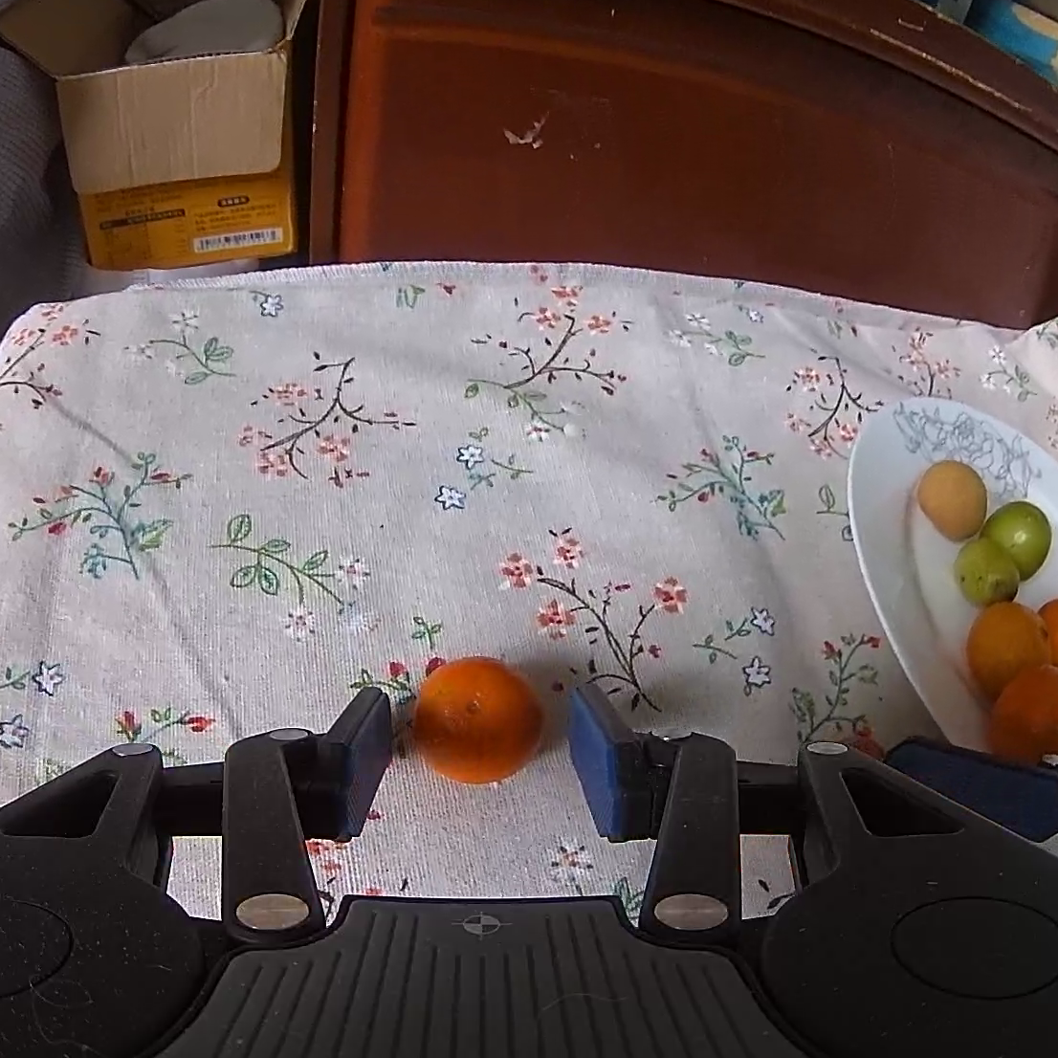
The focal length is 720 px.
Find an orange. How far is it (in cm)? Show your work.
Position in the image: (473, 715)
Edge pixels: (412, 720), (541, 720)
Span in pixels = 541 - 412 = 129 px
Physical span ≈ 2.9 cm
Distance = focal length * physical span / span in pixels = 720 * 2.9 / 129 = 16.2 cm
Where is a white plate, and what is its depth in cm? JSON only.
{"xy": [904, 559], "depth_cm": 22.3}
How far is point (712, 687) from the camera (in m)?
0.19
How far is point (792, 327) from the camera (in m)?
0.29
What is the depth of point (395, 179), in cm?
23.8
